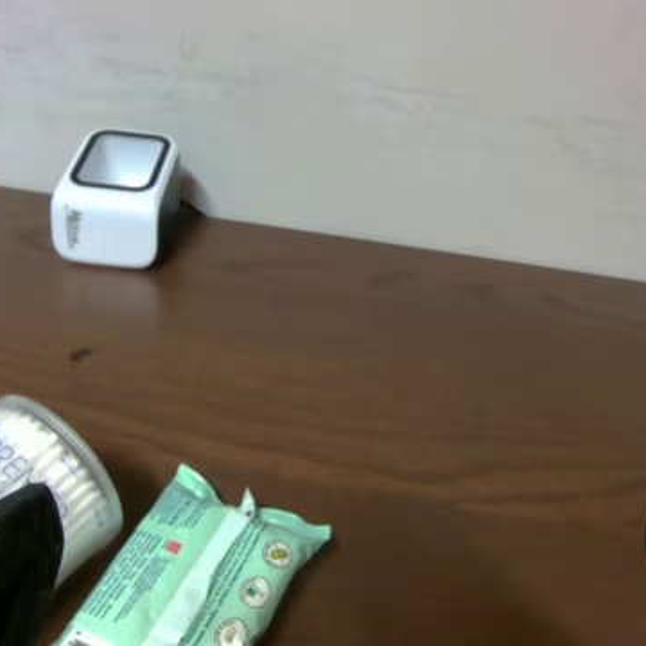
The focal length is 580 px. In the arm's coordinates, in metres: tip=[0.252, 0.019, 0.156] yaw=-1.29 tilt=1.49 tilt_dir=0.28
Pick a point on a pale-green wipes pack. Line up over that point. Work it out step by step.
Pale-green wipes pack: pixel (189, 591)
Going straight down, the gripper lands: below the image
Gap right in the image ≈ -0.049 m
Gap up in the image ≈ 0.082 m
Image right, in the arm's axes = (cos(yaw), sin(yaw)) = (cos(-1.29), sin(-1.29)) = (0.277, -0.961)
Image up, in the arm's axes = (-sin(yaw), cos(yaw)) = (0.961, 0.277)
Move = gap right × image right + gap up × image up = -0.049 × (0.277, -0.961) + 0.082 × (0.961, 0.277) = (0.065, 0.070) m
New position = tip + move = (0.252, 0.019) + (0.065, 0.070) = (0.317, 0.089) m
Distance to move = √(0.065² + 0.070²) = 0.096 m
Lined up already (within 0.02 m)? 0.096 ≥ 0.02, so no
